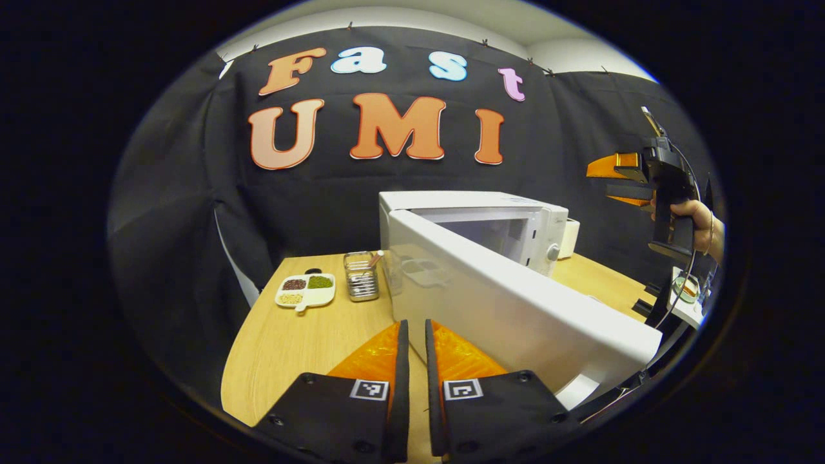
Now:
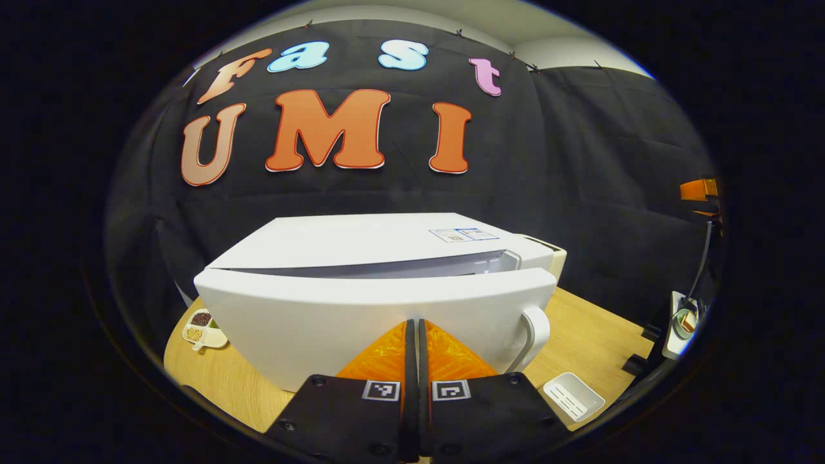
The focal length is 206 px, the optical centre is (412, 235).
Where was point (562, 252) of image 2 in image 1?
[576, 223]
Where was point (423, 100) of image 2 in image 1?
[468, 106]
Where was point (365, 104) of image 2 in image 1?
[427, 109]
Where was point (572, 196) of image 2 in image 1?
[583, 183]
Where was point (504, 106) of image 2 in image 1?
[527, 109]
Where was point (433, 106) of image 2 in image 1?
[476, 111]
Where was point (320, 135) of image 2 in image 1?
[395, 131]
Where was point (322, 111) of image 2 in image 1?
[395, 113]
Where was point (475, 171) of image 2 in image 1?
[508, 162]
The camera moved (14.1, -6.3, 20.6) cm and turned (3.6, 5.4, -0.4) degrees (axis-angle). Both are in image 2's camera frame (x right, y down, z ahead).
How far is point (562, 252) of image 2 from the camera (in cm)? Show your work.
Same point in image 1: (576, 223)
Lens distortion: too large to triangulate
Estimated depth ≈ 41.9 cm
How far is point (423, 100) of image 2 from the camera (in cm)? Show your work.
Same point in image 1: (468, 106)
Lens distortion: too large to triangulate
Estimated depth ≈ 56.7 cm
